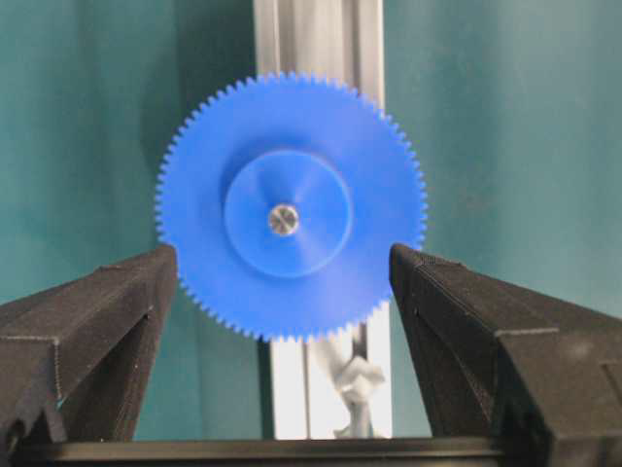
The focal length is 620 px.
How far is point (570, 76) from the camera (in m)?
0.314
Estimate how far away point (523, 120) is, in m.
0.319
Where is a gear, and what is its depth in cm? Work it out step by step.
Pixel: (195, 215)
Edges: (157, 210), (423, 203)
Apparent span = √((423 - 157)² + (210 - 203)²) = 266 px
True span ≈ 12.0 cm
Depth = focal length × true span / apparent span = 620 × 12.0 / 266 = 28.0 cm
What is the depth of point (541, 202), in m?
0.323
